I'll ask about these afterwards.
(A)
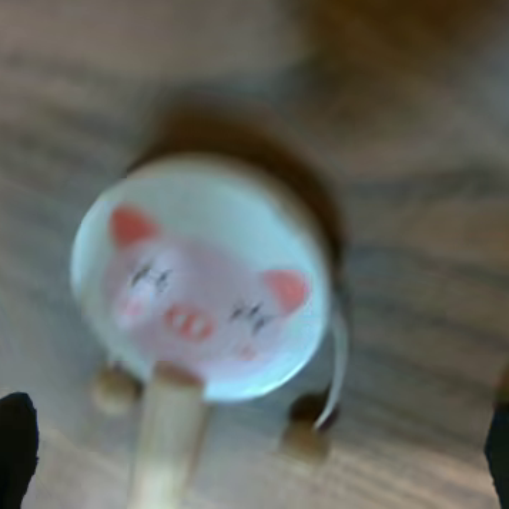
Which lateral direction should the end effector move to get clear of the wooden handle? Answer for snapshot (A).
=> right
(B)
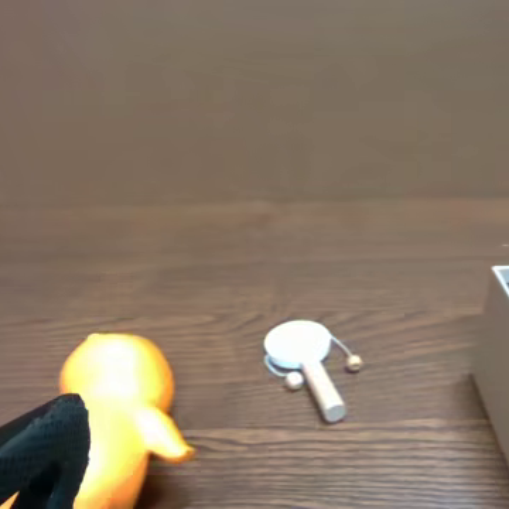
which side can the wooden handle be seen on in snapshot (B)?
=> right
